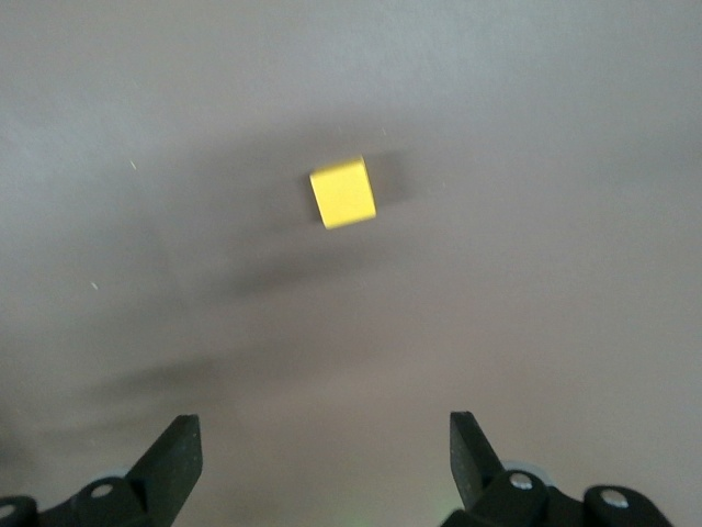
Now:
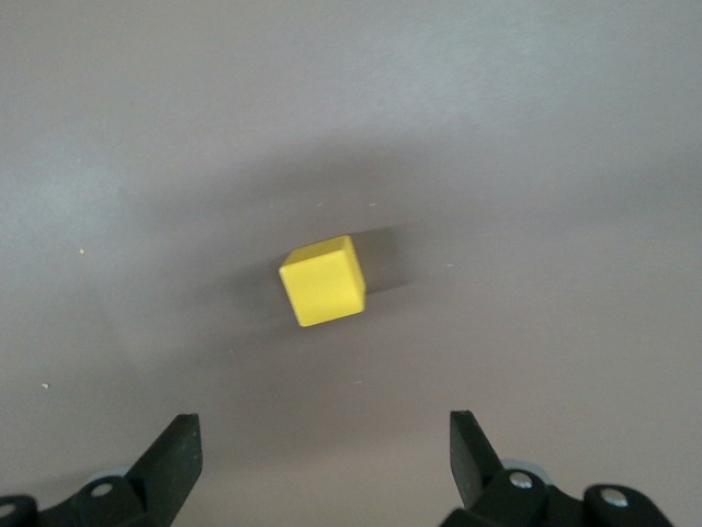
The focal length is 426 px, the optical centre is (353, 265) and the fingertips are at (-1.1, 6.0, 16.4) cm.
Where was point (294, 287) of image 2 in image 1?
[321, 193]
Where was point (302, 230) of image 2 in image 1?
[323, 151]
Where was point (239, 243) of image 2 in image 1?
[270, 160]
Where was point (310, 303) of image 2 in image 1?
[333, 209]
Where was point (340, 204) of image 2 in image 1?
[356, 130]
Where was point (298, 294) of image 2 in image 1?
[324, 199]
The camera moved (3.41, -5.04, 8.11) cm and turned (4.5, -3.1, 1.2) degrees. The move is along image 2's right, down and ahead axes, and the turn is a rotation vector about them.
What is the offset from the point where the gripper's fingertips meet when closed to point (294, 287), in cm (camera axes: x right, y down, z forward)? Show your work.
In image 1: (321, 193)
Lens distortion: small
With the camera's turn undone = (321, 193) rotated by (-4.5, 3.1, -1.2) degrees = (343, 228)
Disparity in y = 228 − 287 = -59 px
Pixels from centre = 228 − 265 = -37 px
Depth = (focal length × move down − pixels from centre × move ahead) ÷ disparity = (426 × (-5.04) − (-37) × 8.11) ÷ (-59) = (-2147.04 − (-300.07)) ÷ (-59) = -1846.97 ÷ (-59) = 31.3 cm
Right of the camera = (x − centre x) × depth ÷ focal length = (294 − 353) × 31.3 ÷ 426 = -4.3 cm
Down from the camera = (y − centre y) × depth ÷ focal length = (287 − 265) × 31.3 ÷ 426 = 1.6 cm
Offset = (right, down, depth) − fingertips = (-4.3, 1.6, 31.3) − (-1.1, 6.0, 16.4) = (-3.2, -4.4, 14.9) cm
If I closed now, would that point be between the fingertips? no
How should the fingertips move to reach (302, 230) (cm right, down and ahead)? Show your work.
In image 1: (323, 151)
Lens distortion: small
With the camera's turn undone = (323, 151) rotated by (-4.5, 3.1, -1.2) degrees = (344, 187)
Disparity in y = 187 − 230 = -43 px
Pixels from centre = 187 − 265 = -78 px
Depth = (focal length × move down − pixels from centre × move ahead) ÷ disparity = (426 × (-5.04) − (-78) × 8.11) ÷ (-43) = (-2147.04 − (-632.58)) ÷ (-43) = -1514.46 ÷ (-43) = 35.2 cm
Right of the camera = (x − centre x) × depth ÷ focal length = (302 − 353) × 35.2 ÷ 426 = -4.2 cm
Down from the camera = (y − centre y) × depth ÷ focal length = (230 − 265) × 35.2 ÷ 426 = -2.9 cm
Offset = (right, down, depth) − fingertips = (-4.2, -2.9, 35.2) − (-1.1, 6.0, 16.4) = (-3.1, -8.9, 18.8) cm
If I closed now, would that point be between the fingertips? no
